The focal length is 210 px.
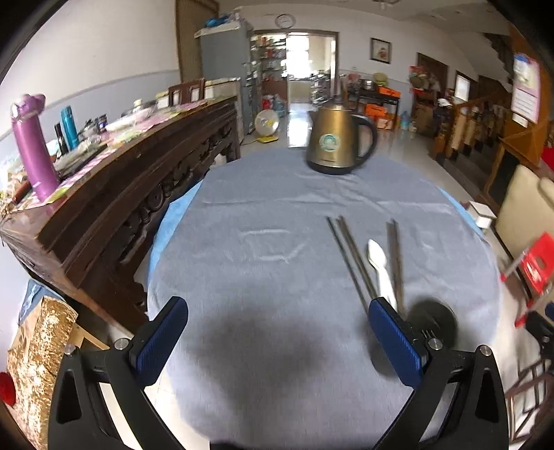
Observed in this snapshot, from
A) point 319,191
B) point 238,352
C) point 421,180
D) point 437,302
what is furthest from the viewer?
point 421,180

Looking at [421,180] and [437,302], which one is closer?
[437,302]

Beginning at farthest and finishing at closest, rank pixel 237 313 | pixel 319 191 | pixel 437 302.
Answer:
1. pixel 319 191
2. pixel 237 313
3. pixel 437 302

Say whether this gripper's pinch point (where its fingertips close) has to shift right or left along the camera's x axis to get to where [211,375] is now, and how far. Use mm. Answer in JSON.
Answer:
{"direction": "left", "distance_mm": 86}

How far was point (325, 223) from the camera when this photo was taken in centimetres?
44.1

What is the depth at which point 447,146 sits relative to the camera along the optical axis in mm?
2188

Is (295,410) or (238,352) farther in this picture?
(238,352)

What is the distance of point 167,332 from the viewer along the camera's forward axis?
0.267 ft

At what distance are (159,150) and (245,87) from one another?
8.673 feet

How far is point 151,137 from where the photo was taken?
0.36m

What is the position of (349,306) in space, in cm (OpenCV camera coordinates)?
(11.1, 10.4, 30.1)

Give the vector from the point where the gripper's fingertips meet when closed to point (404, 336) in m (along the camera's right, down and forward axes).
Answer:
(0.054, 0.007, -0.059)

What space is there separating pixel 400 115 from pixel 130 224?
5118 millimetres

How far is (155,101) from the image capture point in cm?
68.9

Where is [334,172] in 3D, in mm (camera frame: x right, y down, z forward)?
(169, -193, 597)

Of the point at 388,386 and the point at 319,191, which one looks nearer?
the point at 388,386

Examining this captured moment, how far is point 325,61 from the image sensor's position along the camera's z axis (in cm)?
330.3

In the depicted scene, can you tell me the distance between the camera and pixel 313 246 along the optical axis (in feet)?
1.28

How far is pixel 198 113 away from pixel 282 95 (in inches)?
161.42

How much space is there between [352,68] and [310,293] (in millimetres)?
4864

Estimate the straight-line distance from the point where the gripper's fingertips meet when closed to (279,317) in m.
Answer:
0.18

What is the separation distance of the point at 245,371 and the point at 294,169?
556mm

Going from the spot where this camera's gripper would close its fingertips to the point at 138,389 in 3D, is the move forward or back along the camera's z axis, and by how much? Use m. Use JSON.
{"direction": "back", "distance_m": 0.088}

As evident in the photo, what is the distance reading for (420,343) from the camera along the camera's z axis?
0.06 metres

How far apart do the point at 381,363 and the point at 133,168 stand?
529 millimetres

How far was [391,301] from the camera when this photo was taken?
0.978 feet

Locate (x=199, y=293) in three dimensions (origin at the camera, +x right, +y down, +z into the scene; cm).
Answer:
(-12.4, 9.0, 31.8)
